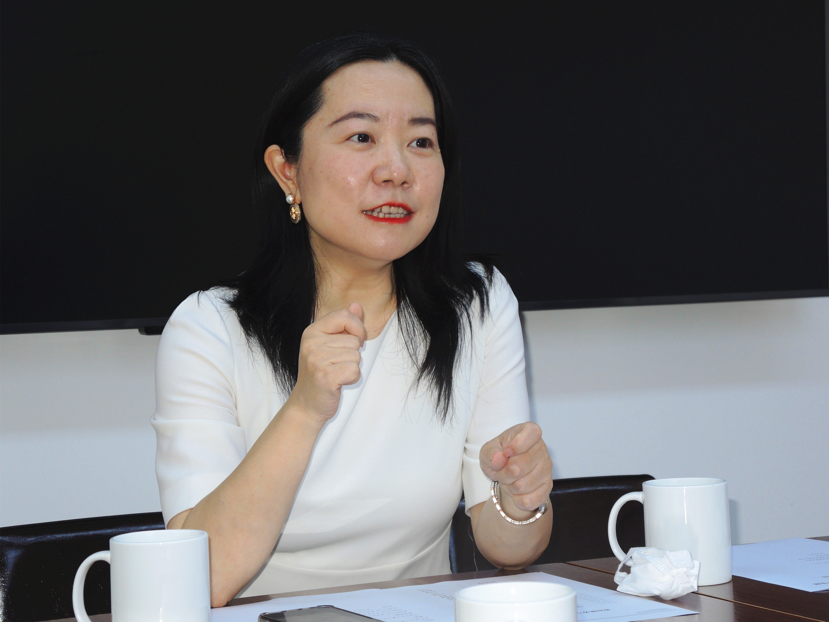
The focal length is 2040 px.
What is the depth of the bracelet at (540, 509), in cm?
188.0
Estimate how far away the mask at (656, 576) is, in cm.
191.2
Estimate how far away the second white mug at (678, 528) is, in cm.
198.4
